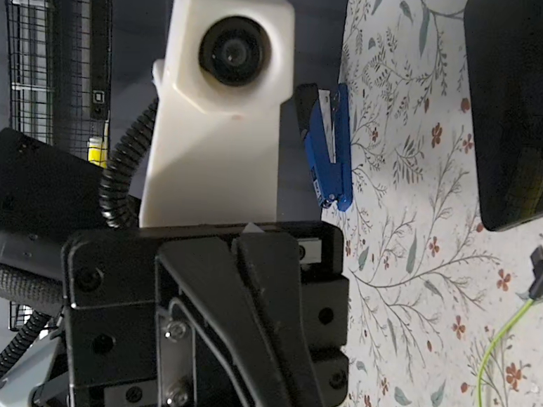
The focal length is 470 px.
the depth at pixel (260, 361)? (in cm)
11.1 cm
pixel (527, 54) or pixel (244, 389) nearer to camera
pixel (244, 389)
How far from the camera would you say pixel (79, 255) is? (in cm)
14.9 cm
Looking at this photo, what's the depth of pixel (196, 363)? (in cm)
14.4 cm
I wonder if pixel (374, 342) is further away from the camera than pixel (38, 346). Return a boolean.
true
